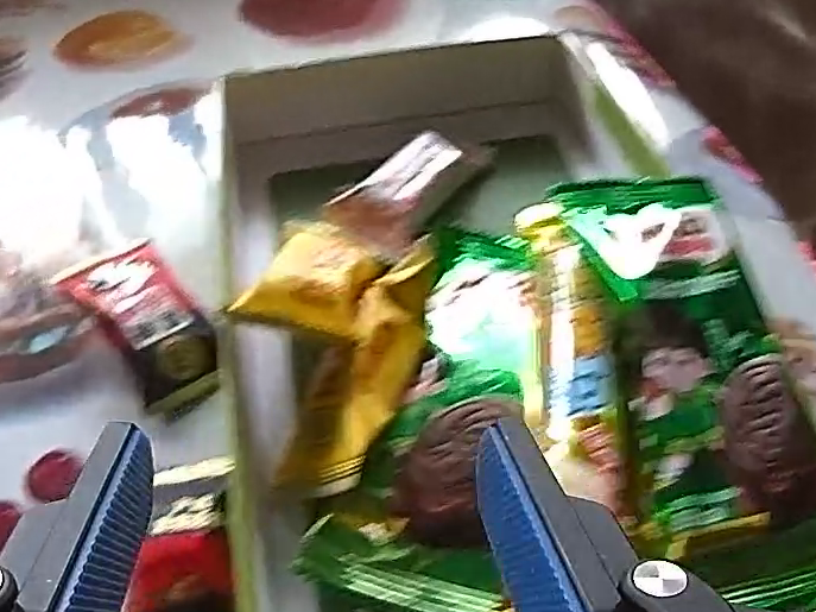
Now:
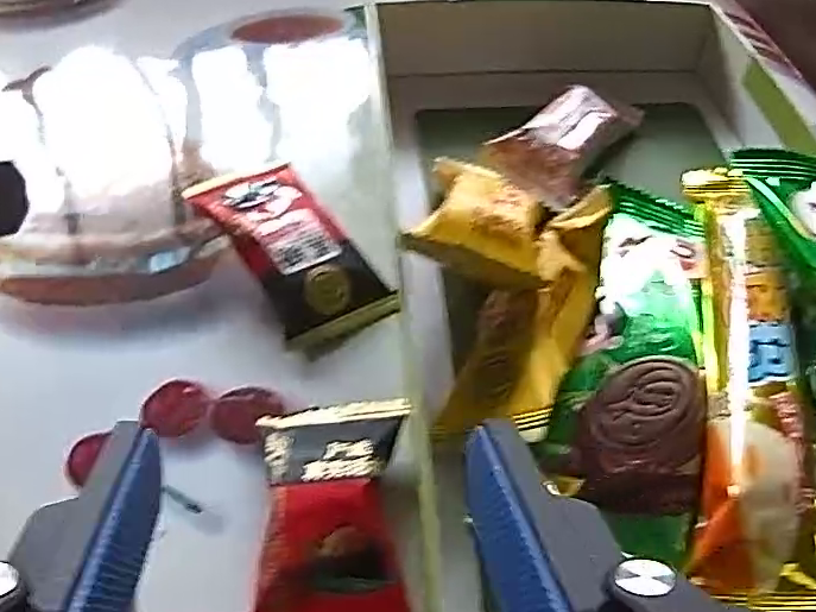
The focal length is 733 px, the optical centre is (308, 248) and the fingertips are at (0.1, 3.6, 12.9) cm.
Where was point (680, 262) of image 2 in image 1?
[519, 298]
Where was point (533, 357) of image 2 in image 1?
[348, 410]
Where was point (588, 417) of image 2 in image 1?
[410, 461]
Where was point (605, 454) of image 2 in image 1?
[426, 495]
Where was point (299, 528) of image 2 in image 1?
[155, 576]
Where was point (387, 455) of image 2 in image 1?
[224, 508]
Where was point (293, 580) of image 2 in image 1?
out of view
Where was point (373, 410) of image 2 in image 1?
[212, 468]
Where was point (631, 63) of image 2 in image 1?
[486, 100]
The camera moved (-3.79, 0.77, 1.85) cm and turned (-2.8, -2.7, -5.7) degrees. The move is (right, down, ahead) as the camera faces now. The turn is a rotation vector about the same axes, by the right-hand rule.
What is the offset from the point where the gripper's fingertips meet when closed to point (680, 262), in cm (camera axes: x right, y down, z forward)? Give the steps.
Match in image 1: (519, 298)
Lens distortion: too large to triangulate
Depth by eye ~ 19.7 cm
Right of the camera ~ 11.0 cm
Down from the camera ~ 0.4 cm
Offset = (right, down, depth) - fingertips = (11.0, 0.4, 19.7) - (0.1, 3.6, 12.9) = (10.9, -3.2, 6.8) cm
Between the fingers? no
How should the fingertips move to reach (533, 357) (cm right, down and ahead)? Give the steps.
Match in image 1: (348, 410)
Lens distortion: small
Corrected for the turn = (348, 410) rotated by (2.8, 2.7, 5.7) degrees = (368, 378)
Shift in x = 368 - 533 = -165 px
Pixels from centre = 368 - 308 = 60 px
Depth = (focal length * move right - pixels from centre * move ahead) / shift = (733 * (-3.79) - 60 * 1.85) / (-165) = (-2778.07 - 111) / (-165) = -2889.07 / (-165) = 17.5 cm
Right of the camera ~ 5.6 cm
Down from the camera ~ 2.7 cm
Offset = (right, down, depth) - fingertips = (5.6, 2.7, 17.5) - (0.1, 3.6, 12.9) = (5.5, -0.9, 4.6) cm
Between the fingers? no
